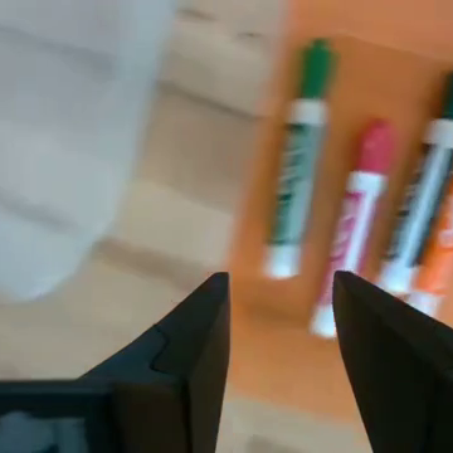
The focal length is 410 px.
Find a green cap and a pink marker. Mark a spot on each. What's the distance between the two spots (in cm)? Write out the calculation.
Green cap: pixel (318, 54), depth ~ 19.9 cm
Pink marker: pixel (366, 178), depth ~ 21.0 cm
Difference across the image ~ 6.4 cm
Depth difference = 21.0 - 19.9 = 1.1 cm
Total distance = sqrt(difference across the image**2 + depth difference**2) = sqrt(6.4**2 + 1.1**2) = 6.5 cm
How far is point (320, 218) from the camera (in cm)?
23.2
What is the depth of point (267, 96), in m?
0.221
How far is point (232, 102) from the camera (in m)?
0.223
